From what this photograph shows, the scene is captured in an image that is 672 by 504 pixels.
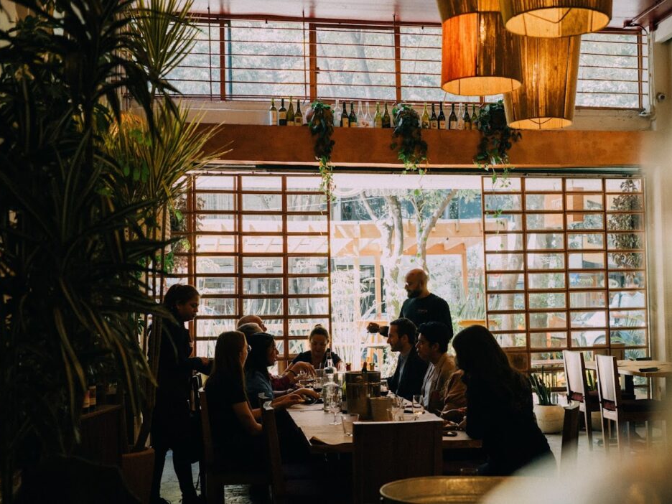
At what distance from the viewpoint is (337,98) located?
809 cm

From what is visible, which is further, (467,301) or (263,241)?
(467,301)

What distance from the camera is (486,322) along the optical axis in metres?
7.92

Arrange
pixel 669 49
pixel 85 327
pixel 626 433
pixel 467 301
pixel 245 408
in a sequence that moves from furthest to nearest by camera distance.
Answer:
pixel 467 301 > pixel 669 49 > pixel 626 433 > pixel 245 408 > pixel 85 327

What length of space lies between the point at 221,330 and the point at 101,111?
4.70 meters

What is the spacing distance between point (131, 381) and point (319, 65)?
21.3 ft

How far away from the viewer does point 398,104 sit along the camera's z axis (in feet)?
25.3

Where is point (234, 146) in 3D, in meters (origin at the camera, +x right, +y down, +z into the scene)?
(-0.98, -1.02, 7.10)

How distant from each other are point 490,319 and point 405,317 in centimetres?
198

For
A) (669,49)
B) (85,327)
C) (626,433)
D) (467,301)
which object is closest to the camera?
(85,327)

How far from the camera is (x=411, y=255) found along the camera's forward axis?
13802 mm

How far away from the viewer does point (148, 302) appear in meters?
2.40

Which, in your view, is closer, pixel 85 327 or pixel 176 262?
pixel 85 327

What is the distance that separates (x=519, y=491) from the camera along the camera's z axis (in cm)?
110

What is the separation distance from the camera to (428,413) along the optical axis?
156 inches

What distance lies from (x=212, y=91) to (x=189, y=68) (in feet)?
1.31

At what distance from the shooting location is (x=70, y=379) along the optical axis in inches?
85.3

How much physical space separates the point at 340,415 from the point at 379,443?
1293mm

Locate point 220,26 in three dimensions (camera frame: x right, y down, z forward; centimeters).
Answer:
(-125, -246, 803)

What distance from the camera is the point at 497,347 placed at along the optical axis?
3.51 m

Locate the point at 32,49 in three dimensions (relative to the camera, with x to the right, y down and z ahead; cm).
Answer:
(-112, -74, 273)

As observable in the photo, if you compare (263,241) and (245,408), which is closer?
(245,408)

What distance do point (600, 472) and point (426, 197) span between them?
43.9 feet
